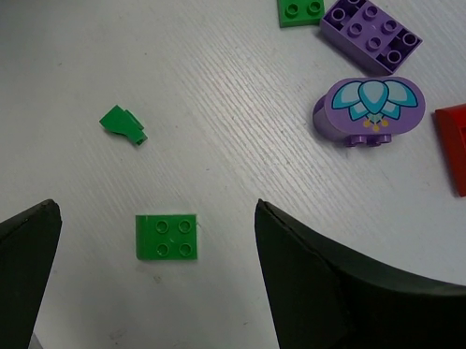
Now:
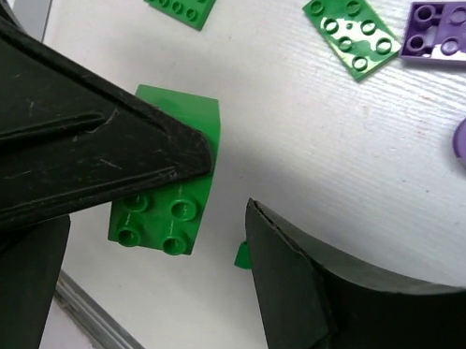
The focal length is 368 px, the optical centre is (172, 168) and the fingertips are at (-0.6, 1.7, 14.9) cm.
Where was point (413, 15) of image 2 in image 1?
out of view
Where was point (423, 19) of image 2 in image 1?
[351, 1]
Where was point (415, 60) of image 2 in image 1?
[327, 31]
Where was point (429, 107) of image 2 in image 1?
[315, 72]
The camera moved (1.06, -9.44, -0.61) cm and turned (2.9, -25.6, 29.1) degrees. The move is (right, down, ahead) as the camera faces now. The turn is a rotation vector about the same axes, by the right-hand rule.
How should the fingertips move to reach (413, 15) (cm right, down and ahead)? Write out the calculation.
Match in image 1: out of view, so can't triangulate
Depth: about 21.1 cm
Right of the camera: about 14.0 cm
Down from the camera: about -8.9 cm
From the fingertips = (right, down, depth) - fingertips = (14.0, -8.9, 21.1) - (-0.6, 1.7, 14.9) = (14.6, -10.6, 6.2) cm
Is that point where the fingertips would close? no
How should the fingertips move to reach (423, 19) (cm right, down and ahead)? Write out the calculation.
Match in image 1: (351, 1)
Lens distortion: small
Corrected for the turn = (351, 1) rotated by (-2.9, 25.6, -29.1) degrees = (454, -160)
Parallax in y = -160 - 19 = -179 px
Pixels from centre = -160 - 168 = -328 px
Depth = (focal length * move down - pixels from centre * move ahead) / parallax = (368 * (-9.44) - (-328) * (-0.61)) / (-179) = (-3473.92 - 200.08) / (-179) = -3674 / (-179) = 20.5 cm
Right of the camera: about 14.2 cm
Down from the camera: about -8.4 cm
From the fingertips = (right, down, depth) - fingertips = (14.2, -8.4, 20.5) - (-0.6, 1.7, 14.9) = (14.8, -10.1, 5.6) cm
Is that point where the fingertips would close? no
